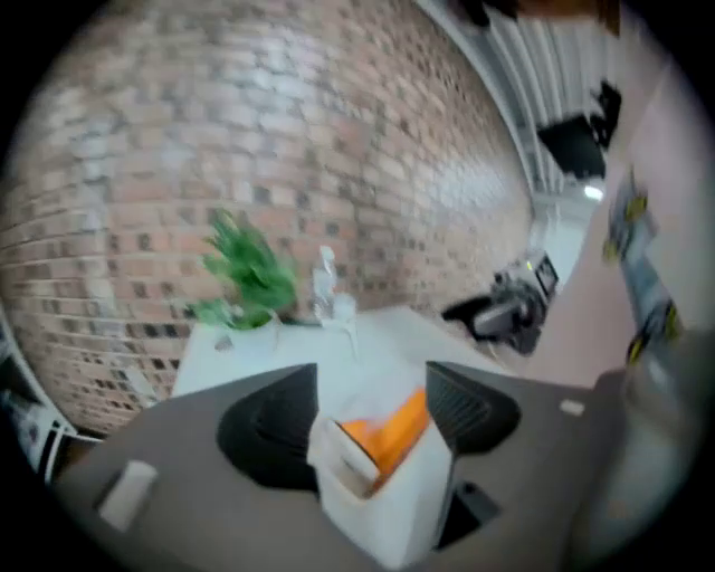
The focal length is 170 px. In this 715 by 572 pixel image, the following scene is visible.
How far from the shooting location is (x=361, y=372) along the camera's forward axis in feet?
1.20

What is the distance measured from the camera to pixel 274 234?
0.41 meters

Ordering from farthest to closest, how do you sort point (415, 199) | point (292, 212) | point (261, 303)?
point (415, 199) > point (292, 212) > point (261, 303)

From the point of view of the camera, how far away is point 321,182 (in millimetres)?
420

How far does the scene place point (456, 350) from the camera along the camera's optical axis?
0.52m

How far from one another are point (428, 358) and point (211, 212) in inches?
27.22

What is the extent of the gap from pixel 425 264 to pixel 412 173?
16.02 inches

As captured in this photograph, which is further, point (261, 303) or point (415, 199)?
point (415, 199)

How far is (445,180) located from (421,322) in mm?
666

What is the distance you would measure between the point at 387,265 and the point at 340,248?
0.21 m

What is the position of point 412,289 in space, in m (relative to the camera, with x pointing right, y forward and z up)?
(0.243, 0.789, -0.023)

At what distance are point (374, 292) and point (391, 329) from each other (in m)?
0.16

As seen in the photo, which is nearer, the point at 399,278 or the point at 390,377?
the point at 390,377

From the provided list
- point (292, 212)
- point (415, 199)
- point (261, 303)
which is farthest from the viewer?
point (415, 199)

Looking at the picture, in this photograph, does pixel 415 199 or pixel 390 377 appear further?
pixel 415 199

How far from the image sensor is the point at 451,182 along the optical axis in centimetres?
70.1

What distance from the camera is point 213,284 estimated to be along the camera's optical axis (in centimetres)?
35.9

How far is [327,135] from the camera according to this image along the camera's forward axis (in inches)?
14.68

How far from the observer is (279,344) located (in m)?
0.39

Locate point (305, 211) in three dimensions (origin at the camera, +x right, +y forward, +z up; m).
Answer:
(-0.155, 0.428, 0.202)

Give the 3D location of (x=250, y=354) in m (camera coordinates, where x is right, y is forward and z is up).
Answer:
(-0.233, 0.300, -0.146)

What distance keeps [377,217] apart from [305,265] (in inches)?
11.39

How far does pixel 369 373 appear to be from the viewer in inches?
14.44
